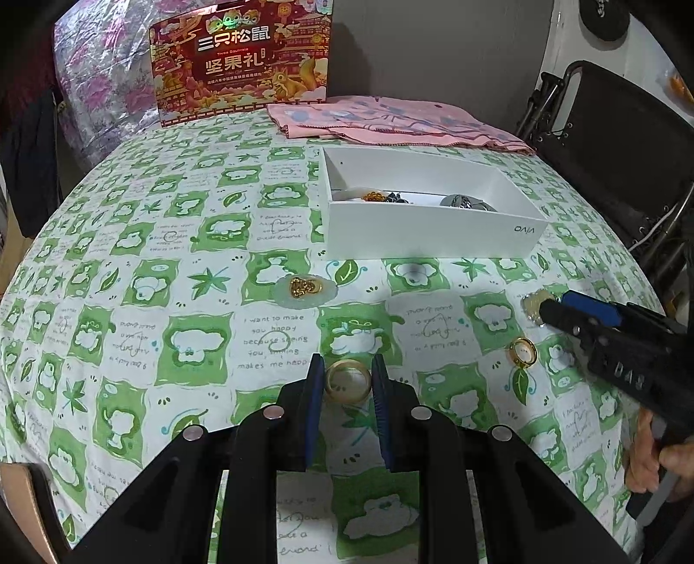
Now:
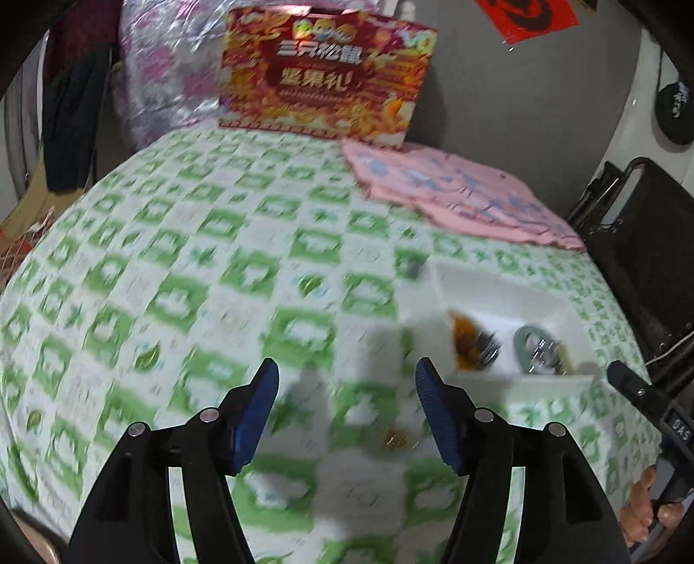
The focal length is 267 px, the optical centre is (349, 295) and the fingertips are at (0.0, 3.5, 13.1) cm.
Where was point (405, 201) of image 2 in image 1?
[322, 132]
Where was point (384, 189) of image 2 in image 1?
[300, 126]
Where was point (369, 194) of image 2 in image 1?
[287, 133]
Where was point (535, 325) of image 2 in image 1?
[464, 195]
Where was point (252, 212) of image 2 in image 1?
[189, 170]
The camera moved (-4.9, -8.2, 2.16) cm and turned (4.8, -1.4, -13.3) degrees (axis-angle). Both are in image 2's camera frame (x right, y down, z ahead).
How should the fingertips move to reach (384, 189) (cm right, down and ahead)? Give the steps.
Same point in image 1: (300, 126)
Lens distortion: too large to triangulate
Depth by eye ~ 30.3 cm
Right of the camera ~ 4.3 cm
Down from the camera ~ -12.8 cm
From the fingertips = (right, down, depth) - fingertips = (4.3, -12.8, 30.3) - (0.0, 3.5, 13.1) = (4.3, -16.3, 17.2) cm
Between the fingers? no
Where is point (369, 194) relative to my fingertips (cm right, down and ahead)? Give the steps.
Same point in image 1: (287, 133)
Lens distortion: too large to triangulate
Depth by eye ~ 30.4 cm
Right of the camera ~ 2.4 cm
Down from the camera ~ -12.2 cm
From the fingertips = (right, down, depth) - fingertips = (2.4, -12.2, 30.4) - (0.0, 3.5, 13.1) = (2.4, -15.7, 17.3) cm
Between the fingers? no
